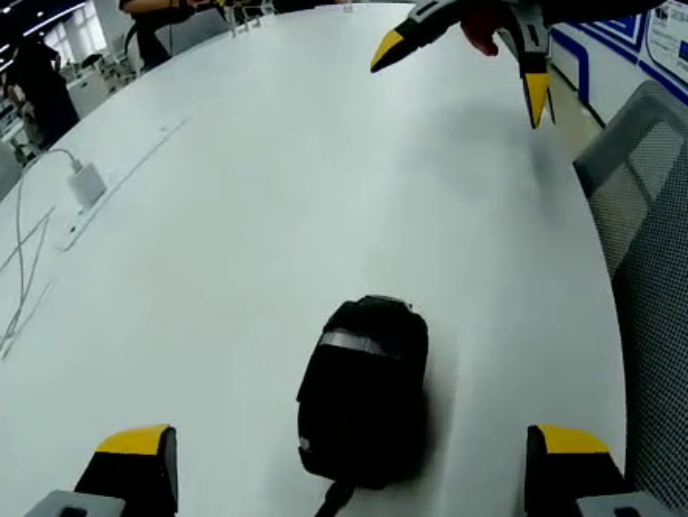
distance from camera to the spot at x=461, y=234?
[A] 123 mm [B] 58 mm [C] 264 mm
C

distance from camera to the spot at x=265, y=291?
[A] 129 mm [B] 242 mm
B

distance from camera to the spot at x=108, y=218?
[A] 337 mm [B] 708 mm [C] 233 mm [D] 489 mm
A

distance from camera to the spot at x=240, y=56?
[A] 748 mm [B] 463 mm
A

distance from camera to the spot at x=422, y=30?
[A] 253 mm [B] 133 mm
A

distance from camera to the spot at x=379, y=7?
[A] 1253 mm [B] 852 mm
A

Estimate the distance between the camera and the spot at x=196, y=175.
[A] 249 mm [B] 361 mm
B

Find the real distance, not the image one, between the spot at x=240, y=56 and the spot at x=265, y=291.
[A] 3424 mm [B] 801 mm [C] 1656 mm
B

